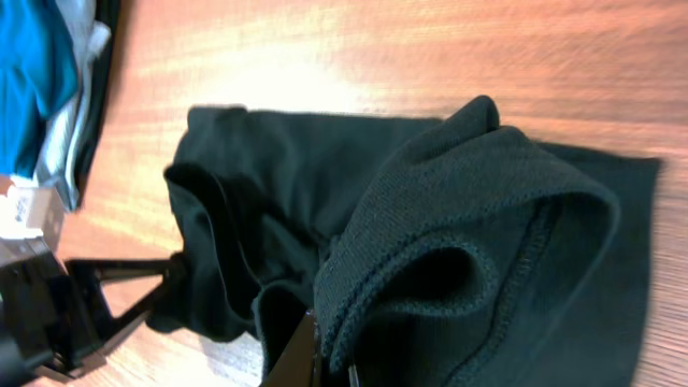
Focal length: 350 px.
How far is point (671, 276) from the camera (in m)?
0.180
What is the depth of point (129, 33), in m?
0.417
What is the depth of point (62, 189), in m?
0.427
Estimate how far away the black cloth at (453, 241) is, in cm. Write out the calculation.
Physical size ≈ 30.7 cm
Opposite edges: (184, 241), (648, 241)
Size in pixels = 648 - 184 = 464 px
Depth = focal length · physical size / size in pixels = 350 · 30.7 / 464 = 23.2 cm
